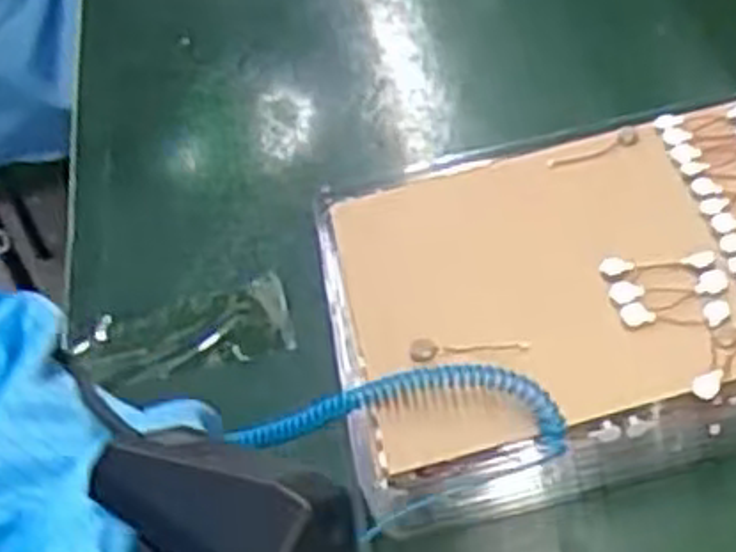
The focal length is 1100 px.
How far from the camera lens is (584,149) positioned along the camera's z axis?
50.8 centimetres

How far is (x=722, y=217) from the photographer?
0.45m

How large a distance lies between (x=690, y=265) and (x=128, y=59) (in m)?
0.39

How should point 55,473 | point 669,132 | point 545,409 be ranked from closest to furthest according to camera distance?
point 55,473 < point 545,409 < point 669,132

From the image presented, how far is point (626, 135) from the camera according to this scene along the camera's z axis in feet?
1.64

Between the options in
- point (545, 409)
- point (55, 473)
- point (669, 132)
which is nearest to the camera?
point (55, 473)

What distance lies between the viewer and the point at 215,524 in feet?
0.93

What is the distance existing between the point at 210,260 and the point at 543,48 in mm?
269

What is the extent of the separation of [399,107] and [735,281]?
25.5cm

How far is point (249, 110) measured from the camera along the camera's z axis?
24.97 inches

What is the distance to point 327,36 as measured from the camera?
65.0cm

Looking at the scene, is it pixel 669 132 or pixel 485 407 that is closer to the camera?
pixel 485 407

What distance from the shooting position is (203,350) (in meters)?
0.52

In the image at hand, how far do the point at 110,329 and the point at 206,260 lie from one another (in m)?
0.06

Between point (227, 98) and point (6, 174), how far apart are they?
56.6 cm

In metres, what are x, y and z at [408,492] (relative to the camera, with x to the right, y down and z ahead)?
(0.015, 0.079, 0.402)

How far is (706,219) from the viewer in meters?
0.45

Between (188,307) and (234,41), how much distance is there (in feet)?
0.69

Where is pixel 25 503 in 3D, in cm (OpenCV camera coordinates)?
(-9.5, 6.5, 32.9)

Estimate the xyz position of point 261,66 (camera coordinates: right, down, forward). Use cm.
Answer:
(-5.7, -11.8, 65.6)

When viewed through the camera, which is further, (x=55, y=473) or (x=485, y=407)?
(x=485, y=407)

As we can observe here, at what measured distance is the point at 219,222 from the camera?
590 mm
